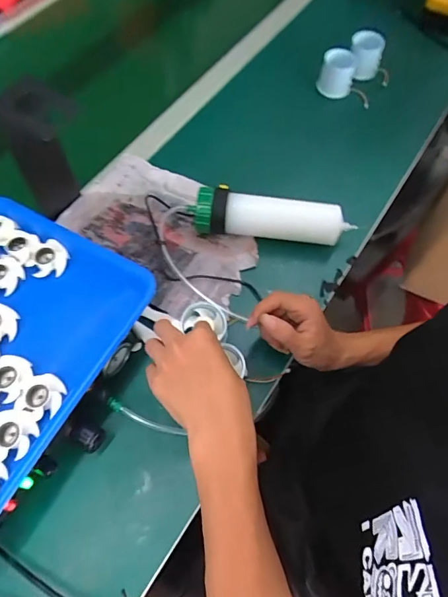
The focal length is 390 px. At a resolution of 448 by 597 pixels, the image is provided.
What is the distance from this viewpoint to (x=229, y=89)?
69.1 centimetres

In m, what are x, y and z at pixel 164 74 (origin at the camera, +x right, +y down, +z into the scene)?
(-0.166, -0.627, 1.103)

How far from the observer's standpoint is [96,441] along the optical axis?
408 millimetres

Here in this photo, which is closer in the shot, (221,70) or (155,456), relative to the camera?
(155,456)

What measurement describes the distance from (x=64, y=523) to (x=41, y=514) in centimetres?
2.5

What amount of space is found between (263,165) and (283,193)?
0.216 feet

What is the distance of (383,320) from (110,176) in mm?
1005

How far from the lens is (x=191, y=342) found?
35.2 cm

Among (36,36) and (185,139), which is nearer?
(185,139)

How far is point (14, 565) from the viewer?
0.386m

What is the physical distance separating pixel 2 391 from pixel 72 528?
0.158 m

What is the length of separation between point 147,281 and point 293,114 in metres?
0.525

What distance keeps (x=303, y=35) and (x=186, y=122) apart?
350mm

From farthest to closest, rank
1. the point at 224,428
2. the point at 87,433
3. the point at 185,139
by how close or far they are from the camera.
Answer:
the point at 185,139 > the point at 87,433 > the point at 224,428

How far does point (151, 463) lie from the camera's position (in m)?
0.432

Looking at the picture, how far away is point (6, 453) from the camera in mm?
364

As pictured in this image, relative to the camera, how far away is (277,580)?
290 mm

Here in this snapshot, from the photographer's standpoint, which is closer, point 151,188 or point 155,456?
point 155,456

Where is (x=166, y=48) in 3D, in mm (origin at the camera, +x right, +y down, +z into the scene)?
(-149, -652, 1027)

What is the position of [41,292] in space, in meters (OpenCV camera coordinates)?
(-0.207, -0.006, 0.447)

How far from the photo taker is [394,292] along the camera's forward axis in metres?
1.279

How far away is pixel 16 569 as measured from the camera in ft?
1.264

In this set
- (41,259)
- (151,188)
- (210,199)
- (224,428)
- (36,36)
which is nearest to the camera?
(224,428)
